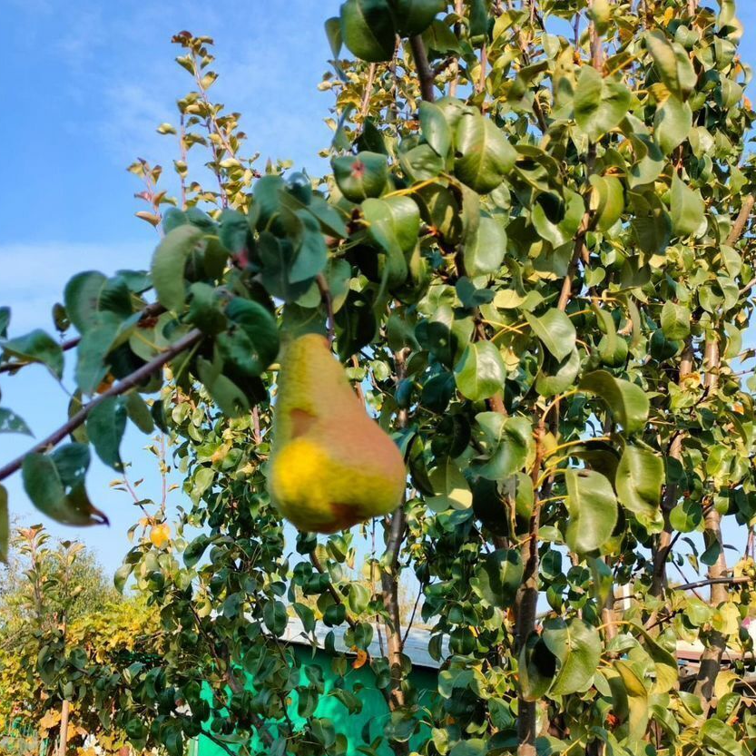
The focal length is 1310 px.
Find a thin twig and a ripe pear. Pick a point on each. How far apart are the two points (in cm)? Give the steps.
Thin twig: pixel (328, 309), depth ≈ 83.0 cm
Ripe pear: pixel (328, 446), depth ≈ 79.5 cm
Offset across the image ≈ 8.6 cm
Depth offset = 83.0 - 79.5 = 3.5 cm
Distance = √(offset across the image² + depth offset²) = √(8.6² + 3.5²) = 9.3 cm
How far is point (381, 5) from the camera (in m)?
0.90
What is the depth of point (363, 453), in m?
0.80
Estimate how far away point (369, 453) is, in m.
0.80
